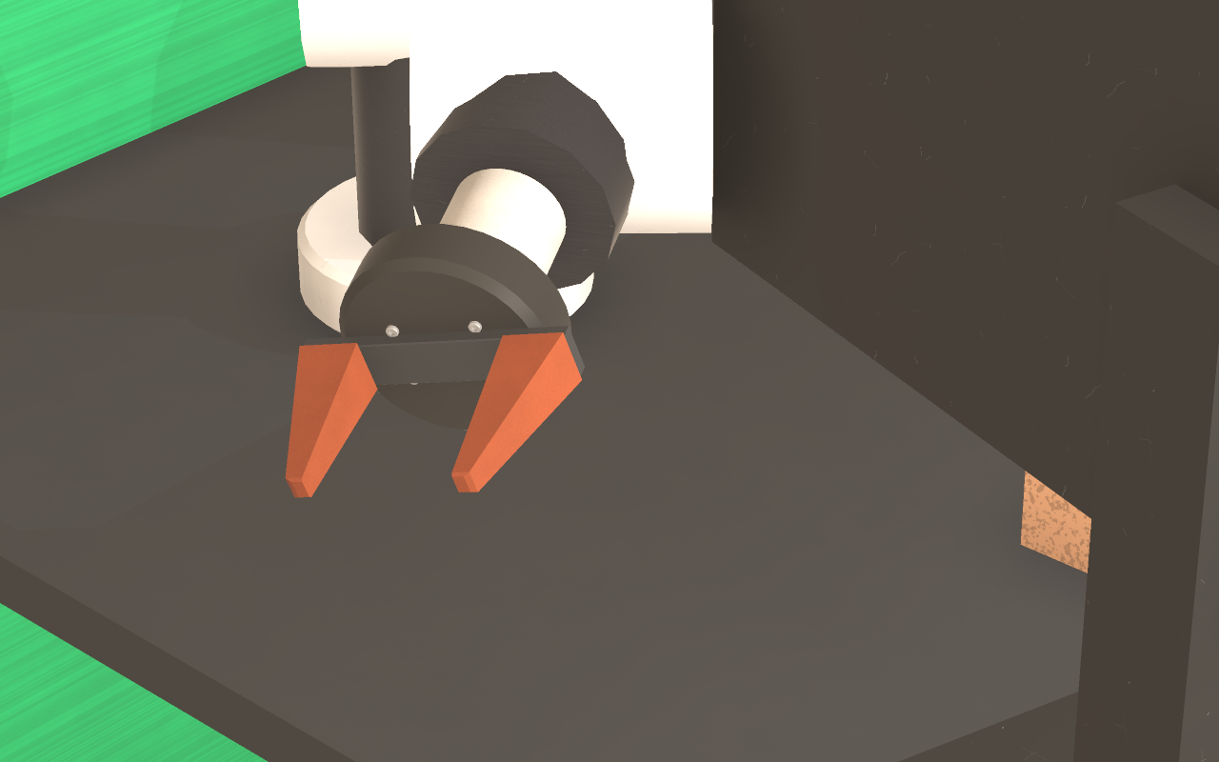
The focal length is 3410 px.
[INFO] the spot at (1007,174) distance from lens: 1.21 metres
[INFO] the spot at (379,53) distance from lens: 1.54 metres
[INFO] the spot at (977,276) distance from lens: 1.24 metres
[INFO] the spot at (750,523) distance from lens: 1.47 metres
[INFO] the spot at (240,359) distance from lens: 1.59 metres
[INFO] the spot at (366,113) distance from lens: 1.58 metres
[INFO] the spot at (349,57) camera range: 1.55 metres
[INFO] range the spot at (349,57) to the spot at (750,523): 0.29 metres
